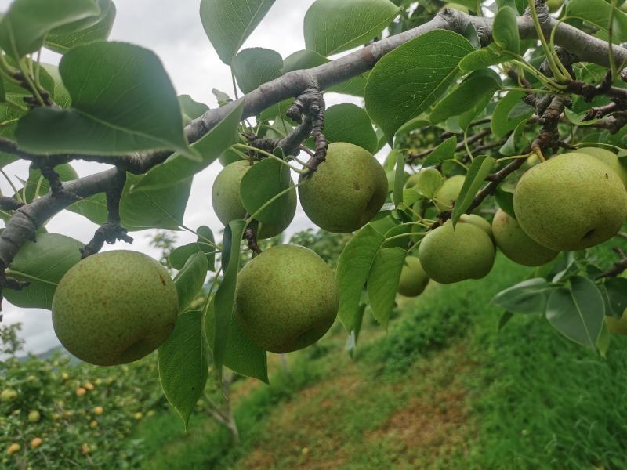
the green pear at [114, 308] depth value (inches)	18.3
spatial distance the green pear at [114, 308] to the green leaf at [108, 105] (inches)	5.5
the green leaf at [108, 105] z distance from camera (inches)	15.2
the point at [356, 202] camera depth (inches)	21.5
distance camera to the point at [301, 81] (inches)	21.0
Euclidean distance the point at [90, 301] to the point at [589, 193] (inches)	14.1
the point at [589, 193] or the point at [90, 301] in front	point at [90, 301]
